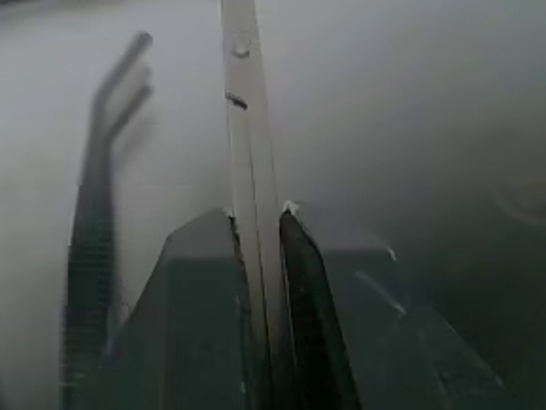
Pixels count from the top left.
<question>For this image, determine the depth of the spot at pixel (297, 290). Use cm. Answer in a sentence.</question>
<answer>The camera's distance to the spot at pixel (297, 290) comes out to 8.1 cm.</answer>
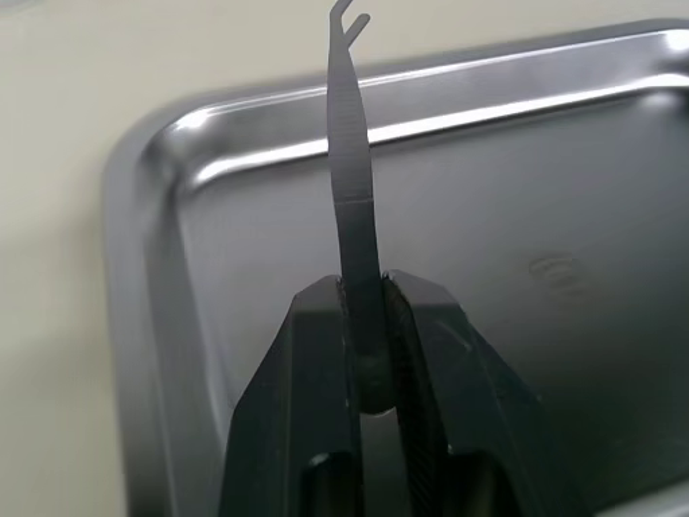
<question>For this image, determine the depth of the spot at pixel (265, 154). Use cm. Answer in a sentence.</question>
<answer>The camera's distance to the spot at pixel (265, 154) comes out to 20.1 cm.</answer>
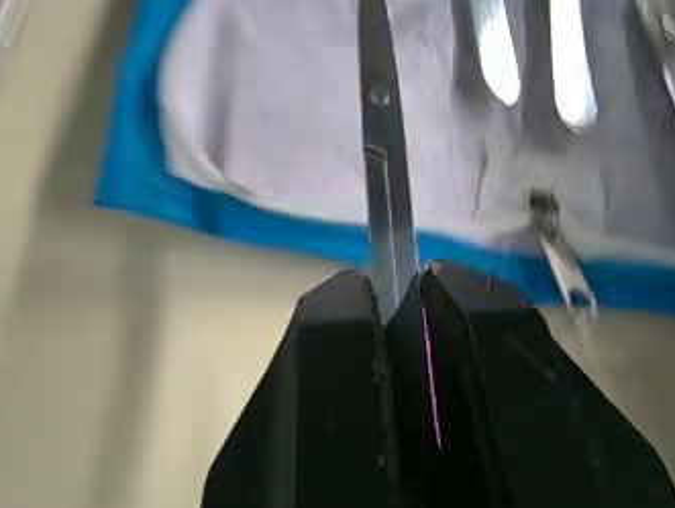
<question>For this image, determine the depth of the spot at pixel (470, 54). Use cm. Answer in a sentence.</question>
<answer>The camera's distance to the spot at pixel (470, 54) comes out to 18.4 cm.</answer>
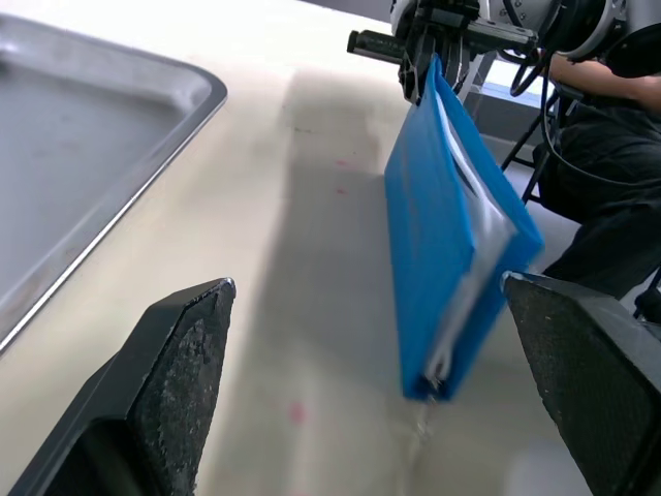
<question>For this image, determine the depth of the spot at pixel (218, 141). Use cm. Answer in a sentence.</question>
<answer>The camera's distance to the spot at pixel (218, 141) comes out to 29.0 cm.</answer>
